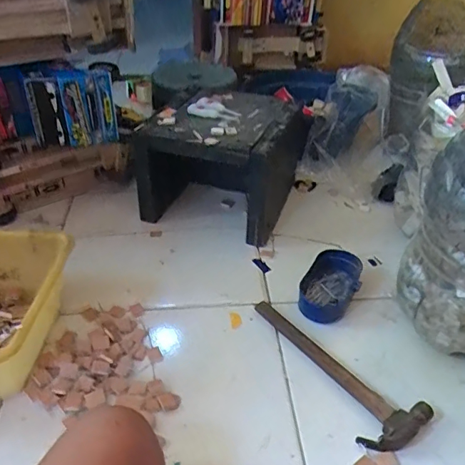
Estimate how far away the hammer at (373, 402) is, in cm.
71.1
